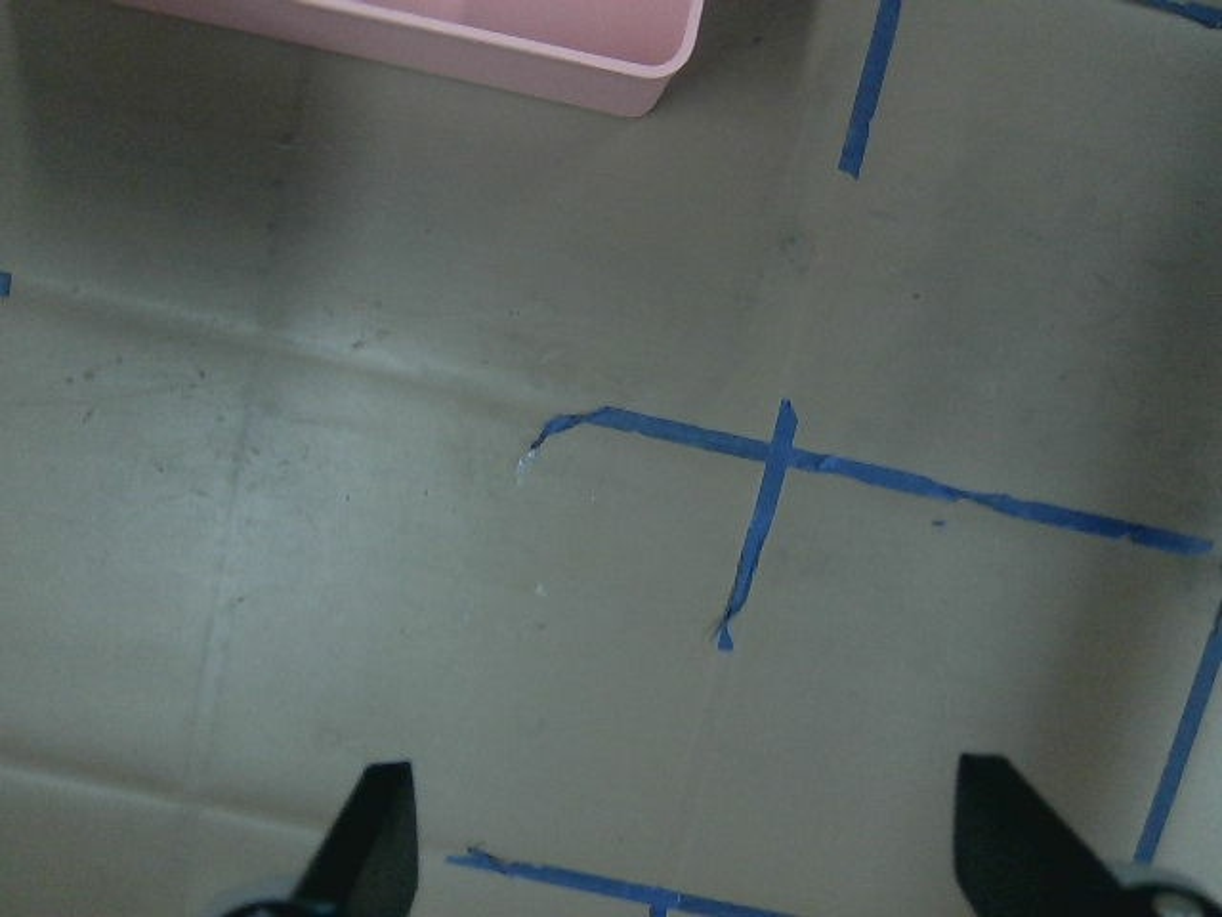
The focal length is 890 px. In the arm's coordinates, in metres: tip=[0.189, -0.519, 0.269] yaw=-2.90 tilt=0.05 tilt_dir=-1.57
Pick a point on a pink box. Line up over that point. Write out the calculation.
Pink box: at (592, 33)
Spot straight below the gripper: (635, 539)
Error right in the picture ≈ -0.015 m
Error up in the picture ≈ 0.232 m
Picture right, in the arm's axes = (cos(yaw), sin(yaw)) = (cos(-2.90), sin(-2.90)) = (-0.971, -0.239)
Picture up, in the arm's axes = (-sin(yaw), cos(yaw)) = (0.239, -0.971)
Move = error right · picture right + error up · picture up = -0.015 · (-0.971, -0.239) + 0.232 · (0.239, -0.971) = (0.070, -0.222) m
Target = tip + move = (0.189, -0.519) + (0.070, -0.222) = (0.259, -0.741) m
Length of the move = √(0.070² + (-0.222)²) = 0.233 m
Lined up before moving (within 0.02 m)? 0.233 ≥ 0.02, so no
